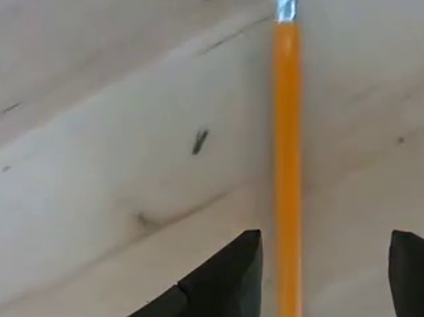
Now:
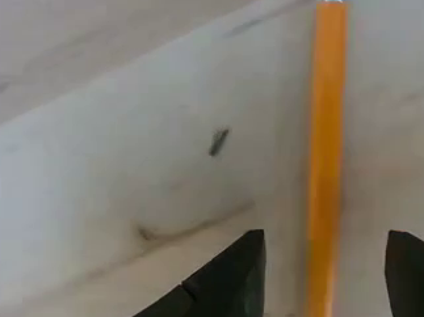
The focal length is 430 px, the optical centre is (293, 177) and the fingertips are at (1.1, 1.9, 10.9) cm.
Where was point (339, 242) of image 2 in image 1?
[304, 218]
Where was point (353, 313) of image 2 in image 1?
[319, 277]
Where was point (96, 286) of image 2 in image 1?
[106, 264]
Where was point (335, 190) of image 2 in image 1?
[299, 177]
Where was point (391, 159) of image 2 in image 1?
[345, 149]
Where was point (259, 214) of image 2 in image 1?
[237, 198]
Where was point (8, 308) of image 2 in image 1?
[32, 289]
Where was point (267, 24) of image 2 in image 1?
[233, 42]
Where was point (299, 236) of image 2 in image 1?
[271, 216]
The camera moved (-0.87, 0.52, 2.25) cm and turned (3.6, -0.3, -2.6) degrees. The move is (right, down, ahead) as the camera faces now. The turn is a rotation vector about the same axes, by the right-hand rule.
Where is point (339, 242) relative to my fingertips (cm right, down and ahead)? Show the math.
Match in image 1: (304, 218)
Lens distortion: small
With the camera's turn undone = (304, 218) rotated by (-3.6, 0.3, 2.6) degrees = (304, 246)
Disparity in x = 304 - 339 = -35 px
Pixels from centre = 304 - 293 = 11 px
Depth = (focal length * move right - pixels from centre * move ahead) / disparity = (430 * (-0.87) - 11 * 2.25) / (-35) = (-374.1 - 24.75) / (-35) = -398.85 / (-35) = 11.4 cm
Right of the camera = (x - centre x) * depth / focal length = (339 - 293) * 11.4 / 430 = 1.2 cm
Down from the camera = (y - centre y) * depth / focal length = (242 - 177) * 11.4 / 430 = 1.7 cm
Offset = (right, down, depth) - fingertips = (1.2, 1.7, 11.4) - (1.1, 1.9, 10.9) = (0.1, -0.2, 0.5) cm
If I closed now, would that point be between the fingertips? maybe
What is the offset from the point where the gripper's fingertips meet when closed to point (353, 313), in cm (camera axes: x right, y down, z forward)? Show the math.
Match in image 1: (319, 277)
Lens distortion: small
With the camera's turn undone = (319, 277) rotated by (-3.6, 0.3, 2.6) degrees = (316, 307)
Disparity in x = 316 - 353 = -37 px
Pixels from centre = 316 - 293 = 23 px
Depth = (focal length * move right - pixels from centre * move ahead) / disparity = (430 * (-0.87) - 23 * 2.25) / (-37) = (-374.1 - 51.75) / (-37) = -425.85 / (-37) = 11.5 cm
Right of the camera = (x - centre x) * depth / focal length = (353 - 293) * 11.5 / 430 = 1.6 cm
Down from the camera = (y - centre y) * depth / focal length = (313 - 177) * 11.5 / 430 = 3.6 cm
Offset = (right, down, depth) - fingertips = (1.6, 3.6, 11.5) - (1.1, 1.9, 10.9) = (0.5, 1.7, 0.6) cm
If I closed now, would that point be between the fingertips? no
